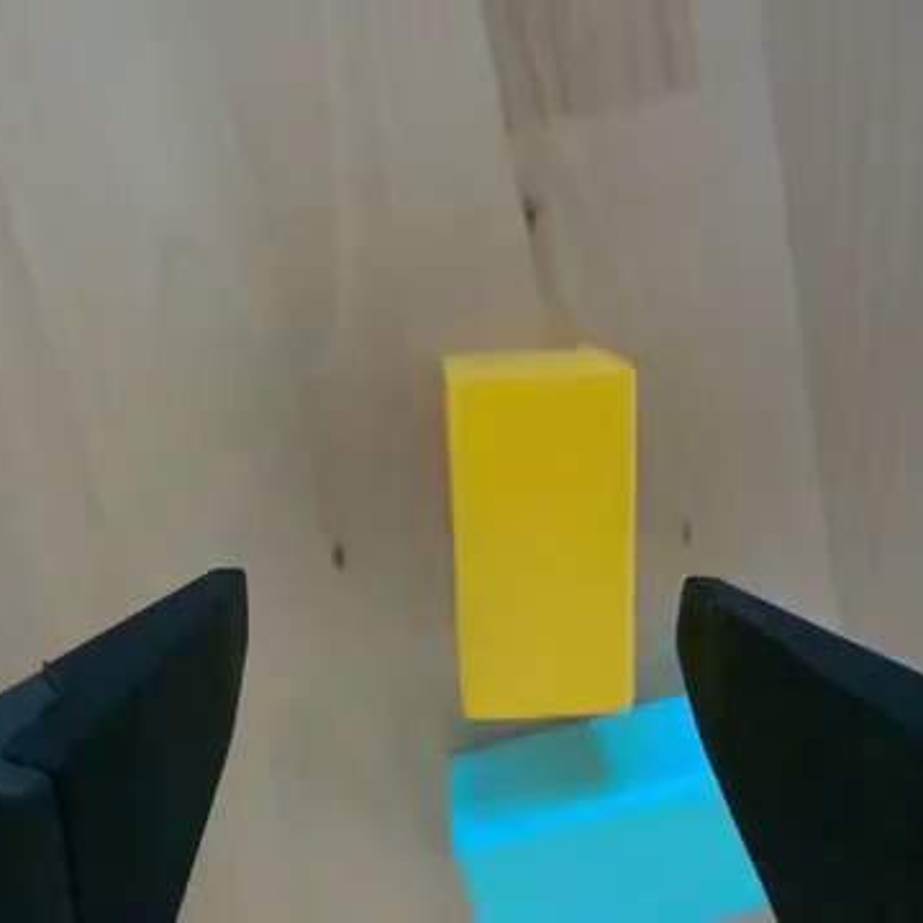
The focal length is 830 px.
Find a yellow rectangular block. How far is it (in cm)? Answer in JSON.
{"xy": [539, 524], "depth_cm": 14.1}
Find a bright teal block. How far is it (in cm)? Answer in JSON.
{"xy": [608, 819], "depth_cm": 15.8}
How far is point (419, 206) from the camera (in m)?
0.161
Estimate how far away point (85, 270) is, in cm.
16.3
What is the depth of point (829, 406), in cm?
17.1
